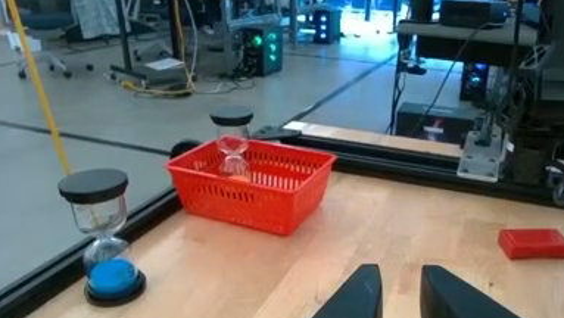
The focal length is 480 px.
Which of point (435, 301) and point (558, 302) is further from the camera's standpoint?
point (558, 302)

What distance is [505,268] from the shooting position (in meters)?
0.414

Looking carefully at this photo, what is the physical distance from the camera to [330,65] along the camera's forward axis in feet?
15.831

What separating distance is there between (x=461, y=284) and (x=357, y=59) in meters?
5.062

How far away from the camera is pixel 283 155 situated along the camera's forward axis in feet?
1.870

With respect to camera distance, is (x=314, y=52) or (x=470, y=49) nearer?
(x=470, y=49)

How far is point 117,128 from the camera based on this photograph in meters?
3.330

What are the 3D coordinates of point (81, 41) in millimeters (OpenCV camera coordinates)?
(-1986, -1166, 5266)

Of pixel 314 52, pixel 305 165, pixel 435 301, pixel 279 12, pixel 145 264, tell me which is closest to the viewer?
pixel 435 301

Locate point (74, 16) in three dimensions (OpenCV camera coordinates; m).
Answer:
(-1.977, -1.363, 5.085)

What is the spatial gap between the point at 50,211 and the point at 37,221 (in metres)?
0.094

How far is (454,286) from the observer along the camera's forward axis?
0.285 ft

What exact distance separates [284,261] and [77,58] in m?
5.141

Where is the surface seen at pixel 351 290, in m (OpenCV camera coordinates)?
(0.013, 0.025, 0.088)

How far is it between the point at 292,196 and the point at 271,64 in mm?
4170

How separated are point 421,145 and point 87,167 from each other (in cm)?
239.8

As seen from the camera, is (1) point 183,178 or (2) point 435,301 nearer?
(2) point 435,301

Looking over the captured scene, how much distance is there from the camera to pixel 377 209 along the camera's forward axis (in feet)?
1.746

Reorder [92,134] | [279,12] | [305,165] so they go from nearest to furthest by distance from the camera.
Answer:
[305,165], [92,134], [279,12]

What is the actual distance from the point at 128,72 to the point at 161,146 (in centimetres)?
137.8

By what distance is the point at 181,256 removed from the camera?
453mm

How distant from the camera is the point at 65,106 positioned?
377.6cm

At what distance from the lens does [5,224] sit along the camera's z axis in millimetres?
2180
